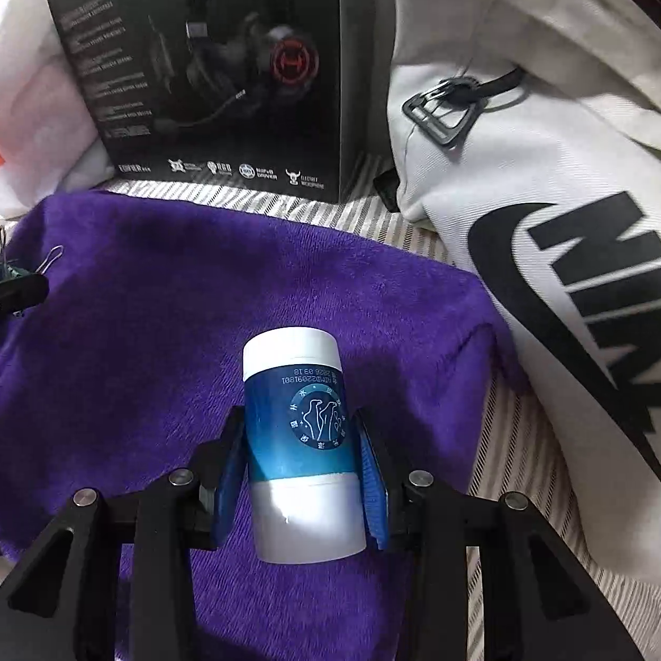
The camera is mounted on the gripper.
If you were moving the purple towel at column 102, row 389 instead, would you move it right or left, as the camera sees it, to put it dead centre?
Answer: right
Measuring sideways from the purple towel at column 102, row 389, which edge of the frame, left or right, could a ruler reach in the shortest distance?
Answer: left
